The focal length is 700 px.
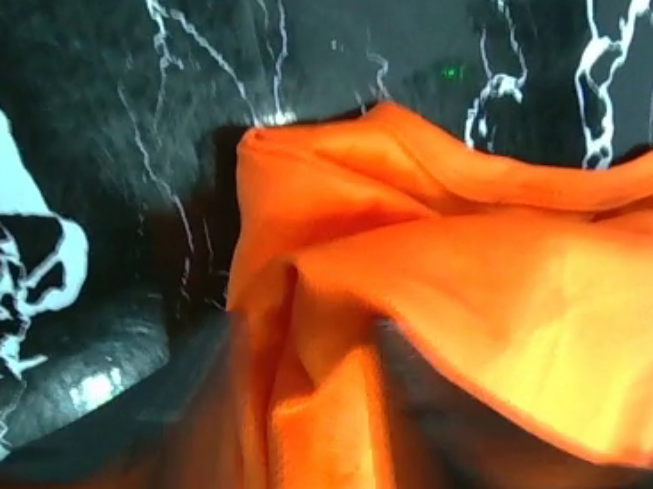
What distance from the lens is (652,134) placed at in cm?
26.1

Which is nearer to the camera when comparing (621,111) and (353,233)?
(353,233)

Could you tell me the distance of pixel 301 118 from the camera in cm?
17.7

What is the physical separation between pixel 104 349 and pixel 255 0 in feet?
0.293

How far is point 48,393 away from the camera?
0.154 metres

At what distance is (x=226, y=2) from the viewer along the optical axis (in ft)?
0.527

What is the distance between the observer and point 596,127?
24.3 centimetres

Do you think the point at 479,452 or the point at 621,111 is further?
the point at 621,111

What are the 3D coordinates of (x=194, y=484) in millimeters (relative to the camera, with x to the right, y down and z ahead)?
(-18, 33, 95)

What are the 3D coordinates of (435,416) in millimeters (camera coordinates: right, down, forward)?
(14, 23, 92)

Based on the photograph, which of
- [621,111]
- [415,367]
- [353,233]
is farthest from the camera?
[621,111]

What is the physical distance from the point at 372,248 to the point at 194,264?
0.044 m

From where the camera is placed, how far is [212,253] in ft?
0.557

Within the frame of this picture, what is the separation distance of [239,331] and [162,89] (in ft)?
0.189

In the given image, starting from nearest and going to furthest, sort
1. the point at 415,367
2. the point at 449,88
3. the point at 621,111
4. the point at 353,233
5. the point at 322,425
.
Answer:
the point at 415,367, the point at 322,425, the point at 353,233, the point at 449,88, the point at 621,111

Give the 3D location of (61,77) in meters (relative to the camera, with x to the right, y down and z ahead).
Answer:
(-0.055, -0.035, 0.144)

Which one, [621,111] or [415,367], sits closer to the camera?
[415,367]

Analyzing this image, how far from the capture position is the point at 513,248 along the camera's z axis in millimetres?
179

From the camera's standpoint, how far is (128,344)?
0.162 meters

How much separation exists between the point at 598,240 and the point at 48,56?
0.153 meters

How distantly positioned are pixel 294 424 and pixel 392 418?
3.0 cm

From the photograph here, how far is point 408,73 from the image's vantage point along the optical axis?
0.634 feet

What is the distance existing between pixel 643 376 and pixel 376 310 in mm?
130
